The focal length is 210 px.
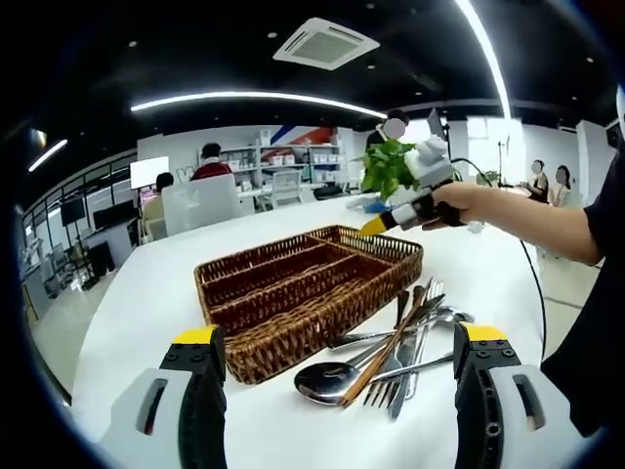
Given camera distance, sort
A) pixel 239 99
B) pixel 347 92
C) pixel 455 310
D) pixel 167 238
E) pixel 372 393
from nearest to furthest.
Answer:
1. pixel 372 393
2. pixel 455 310
3. pixel 167 238
4. pixel 239 99
5. pixel 347 92

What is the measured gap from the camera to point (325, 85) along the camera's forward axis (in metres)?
2.748

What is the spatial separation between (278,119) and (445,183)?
4414 millimetres

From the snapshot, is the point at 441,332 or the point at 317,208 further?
the point at 317,208

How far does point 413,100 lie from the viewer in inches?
129.58

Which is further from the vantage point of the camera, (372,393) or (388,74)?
(388,74)

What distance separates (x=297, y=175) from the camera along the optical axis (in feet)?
8.325

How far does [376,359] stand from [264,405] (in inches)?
4.69

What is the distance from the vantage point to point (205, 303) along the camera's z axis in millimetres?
208

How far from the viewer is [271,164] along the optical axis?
3.735 m

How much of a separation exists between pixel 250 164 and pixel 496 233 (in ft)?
13.345

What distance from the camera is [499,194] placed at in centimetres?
22.6

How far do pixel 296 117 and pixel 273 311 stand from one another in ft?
15.022

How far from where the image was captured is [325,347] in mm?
212

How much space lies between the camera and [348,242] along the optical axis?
487mm

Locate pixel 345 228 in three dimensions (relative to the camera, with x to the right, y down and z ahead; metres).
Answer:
(0.034, -0.030, 0.489)

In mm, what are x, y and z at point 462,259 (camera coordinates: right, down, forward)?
(286, 41, 384)

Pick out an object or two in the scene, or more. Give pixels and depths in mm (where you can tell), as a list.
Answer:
- potted plant (389, 168): 688 mm
- basket (293, 293): 272 mm
- table (146, 293)
